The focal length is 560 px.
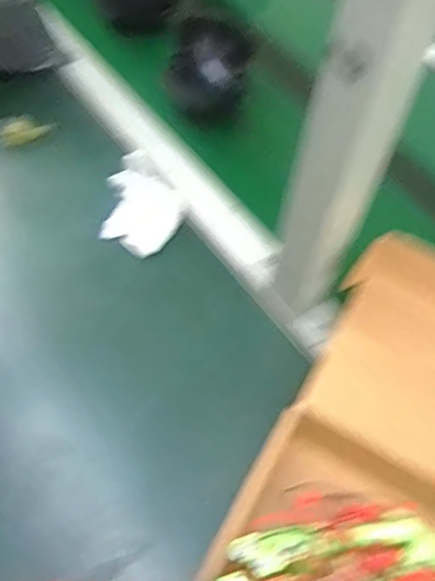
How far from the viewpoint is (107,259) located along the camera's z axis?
0.52 m

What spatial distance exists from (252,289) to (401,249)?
0.14m

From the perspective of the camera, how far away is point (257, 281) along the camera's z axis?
0.51m

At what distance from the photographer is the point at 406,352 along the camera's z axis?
0.43 meters

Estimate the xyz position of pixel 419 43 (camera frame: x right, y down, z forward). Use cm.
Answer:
(10.6, -13.0, 27.8)

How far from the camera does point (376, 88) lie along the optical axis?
11.46 inches

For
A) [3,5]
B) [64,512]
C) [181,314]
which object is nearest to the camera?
[64,512]

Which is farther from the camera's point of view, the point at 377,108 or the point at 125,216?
the point at 125,216

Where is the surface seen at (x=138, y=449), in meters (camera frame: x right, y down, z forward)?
(-0.057, 0.117, 0.433)

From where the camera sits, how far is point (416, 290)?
1.424ft

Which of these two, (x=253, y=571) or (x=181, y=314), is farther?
(x=181, y=314)

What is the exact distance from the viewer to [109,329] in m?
0.49

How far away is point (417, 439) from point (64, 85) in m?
0.50

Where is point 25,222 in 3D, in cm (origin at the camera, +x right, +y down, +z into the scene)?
(-17.6, -6.5, 53.4)

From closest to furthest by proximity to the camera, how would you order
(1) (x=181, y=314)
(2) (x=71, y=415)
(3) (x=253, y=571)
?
1. (3) (x=253, y=571)
2. (2) (x=71, y=415)
3. (1) (x=181, y=314)

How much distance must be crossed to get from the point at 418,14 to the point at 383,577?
0.32 meters

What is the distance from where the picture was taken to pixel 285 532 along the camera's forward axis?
35.1 cm

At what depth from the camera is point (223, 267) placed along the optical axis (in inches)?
20.39

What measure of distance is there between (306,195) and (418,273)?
0.12 metres

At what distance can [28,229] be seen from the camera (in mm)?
529

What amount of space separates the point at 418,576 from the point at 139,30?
0.68 m

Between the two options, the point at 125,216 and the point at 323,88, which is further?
the point at 125,216

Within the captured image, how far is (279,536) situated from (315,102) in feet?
0.86
